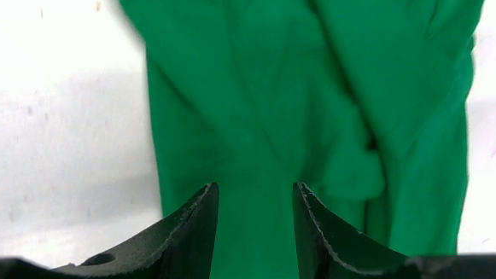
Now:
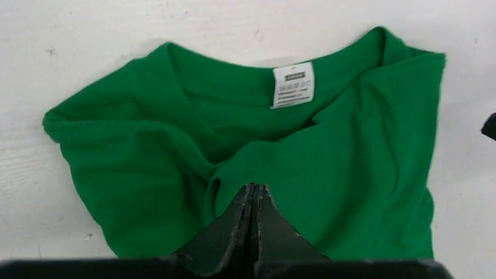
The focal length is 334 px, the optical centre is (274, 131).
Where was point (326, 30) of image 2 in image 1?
out of view
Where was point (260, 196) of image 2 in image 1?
on the gripper
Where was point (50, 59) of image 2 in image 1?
out of view
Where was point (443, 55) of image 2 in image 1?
out of view
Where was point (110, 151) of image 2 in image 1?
out of view
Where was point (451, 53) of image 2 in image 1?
out of view
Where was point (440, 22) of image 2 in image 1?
out of view
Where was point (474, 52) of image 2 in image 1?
out of view
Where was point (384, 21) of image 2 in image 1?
out of view
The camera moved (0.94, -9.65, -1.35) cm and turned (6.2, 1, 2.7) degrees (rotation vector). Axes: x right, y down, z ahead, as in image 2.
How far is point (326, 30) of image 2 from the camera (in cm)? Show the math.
Match in image 1: out of view, so can't triangulate
Depth by eye ≈ 24.7 cm
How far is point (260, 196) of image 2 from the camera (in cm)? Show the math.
Match in image 1: it moves with the camera, so can't triangulate
Depth by eye ≈ 12.3 cm
